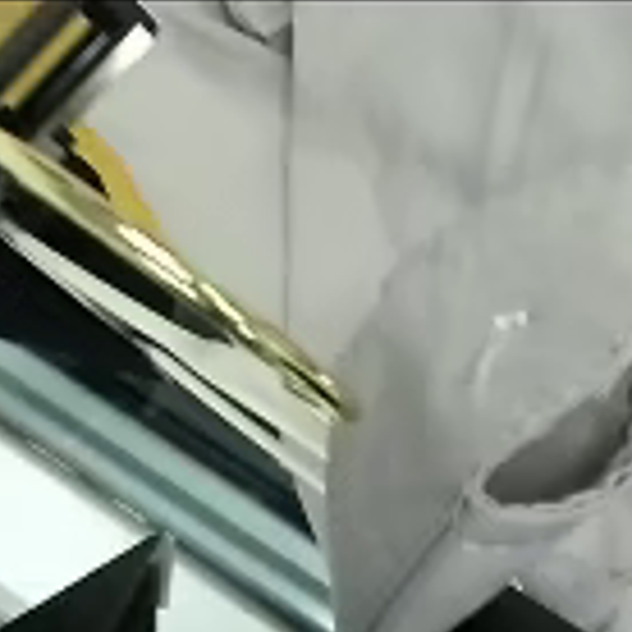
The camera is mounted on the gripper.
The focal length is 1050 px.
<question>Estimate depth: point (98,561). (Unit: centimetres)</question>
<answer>50.3</answer>
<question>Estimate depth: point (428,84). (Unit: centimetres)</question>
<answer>43.9</answer>
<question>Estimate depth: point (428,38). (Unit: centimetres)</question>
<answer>43.8</answer>
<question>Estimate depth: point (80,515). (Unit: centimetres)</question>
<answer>50.7</answer>
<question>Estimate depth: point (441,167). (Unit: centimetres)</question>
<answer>43.8</answer>
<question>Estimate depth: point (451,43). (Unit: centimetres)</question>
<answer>43.4</answer>
